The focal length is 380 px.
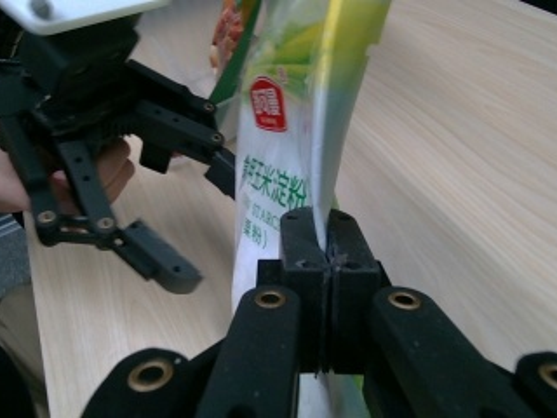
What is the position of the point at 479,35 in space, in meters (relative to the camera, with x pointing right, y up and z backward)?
(0.225, 0.194, -0.421)

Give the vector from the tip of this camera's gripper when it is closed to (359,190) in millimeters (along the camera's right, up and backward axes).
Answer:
(58, 23, -197)

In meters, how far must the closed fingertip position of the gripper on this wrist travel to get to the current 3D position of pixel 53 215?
0.11

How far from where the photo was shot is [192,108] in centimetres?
21.7

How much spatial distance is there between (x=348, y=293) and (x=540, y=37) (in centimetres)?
46.8

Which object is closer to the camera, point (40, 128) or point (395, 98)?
point (40, 128)

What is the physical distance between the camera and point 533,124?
0.33 m

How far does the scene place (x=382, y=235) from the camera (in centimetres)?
28.1

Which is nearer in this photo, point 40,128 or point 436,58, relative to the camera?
point 40,128

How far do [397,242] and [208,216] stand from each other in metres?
0.15

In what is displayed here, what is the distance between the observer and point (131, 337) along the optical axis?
0.842 feet

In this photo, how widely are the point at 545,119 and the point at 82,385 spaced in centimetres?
41.7

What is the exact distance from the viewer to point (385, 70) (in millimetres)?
405

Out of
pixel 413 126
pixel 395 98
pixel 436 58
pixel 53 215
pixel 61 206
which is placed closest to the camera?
pixel 53 215

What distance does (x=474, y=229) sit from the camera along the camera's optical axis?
0.897 ft

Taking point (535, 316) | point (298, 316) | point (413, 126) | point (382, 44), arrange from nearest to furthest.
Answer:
point (298, 316) → point (535, 316) → point (413, 126) → point (382, 44)

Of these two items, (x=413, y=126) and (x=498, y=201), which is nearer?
(x=498, y=201)

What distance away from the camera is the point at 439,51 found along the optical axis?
41.4cm

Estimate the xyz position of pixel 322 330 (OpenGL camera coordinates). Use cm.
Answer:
(0.9, -2.5, -7.9)

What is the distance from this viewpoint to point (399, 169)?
0.32 m

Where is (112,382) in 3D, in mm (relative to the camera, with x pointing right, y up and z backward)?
(-24, -25, -54)

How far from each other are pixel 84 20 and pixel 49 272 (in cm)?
21.9

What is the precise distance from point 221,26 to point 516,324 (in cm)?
33.6

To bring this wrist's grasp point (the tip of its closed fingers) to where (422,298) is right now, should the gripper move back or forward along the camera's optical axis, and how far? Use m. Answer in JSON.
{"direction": "back", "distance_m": 0.041}

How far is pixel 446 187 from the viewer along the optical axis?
300 mm

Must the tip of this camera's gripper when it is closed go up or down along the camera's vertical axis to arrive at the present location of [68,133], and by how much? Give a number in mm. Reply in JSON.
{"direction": "up", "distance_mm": 45}
